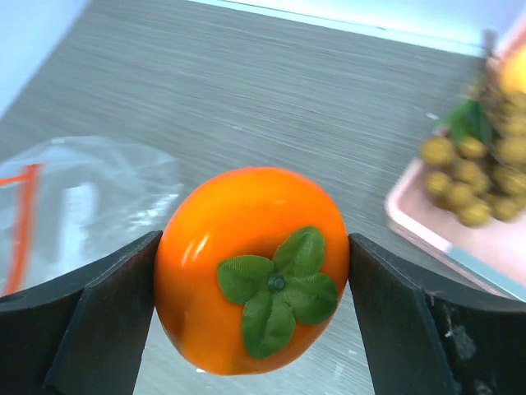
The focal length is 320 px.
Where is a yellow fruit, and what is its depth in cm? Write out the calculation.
Position in the image: (437, 150)
Endpoints: (438, 137), (438, 164)
Apparent span = 164 − 137 = 27 px
Real span ≈ 2.5 cm
Depth = focal length × real span ÷ apparent span = 320 × 2.5 ÷ 27 = 29.6 cm
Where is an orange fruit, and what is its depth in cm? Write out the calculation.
Position in the image: (243, 314)
Endpoints: (251, 167), (251, 373)
Apparent span = 373 − 167 = 206 px
Real span ≈ 7.7 cm
Depth = focal length × real span ÷ apparent span = 320 × 7.7 ÷ 206 = 12.0 cm
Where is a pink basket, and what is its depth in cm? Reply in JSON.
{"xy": [488, 254], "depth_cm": 34.3}
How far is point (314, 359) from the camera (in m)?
0.351
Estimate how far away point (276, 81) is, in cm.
49.1
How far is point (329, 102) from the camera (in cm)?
45.6
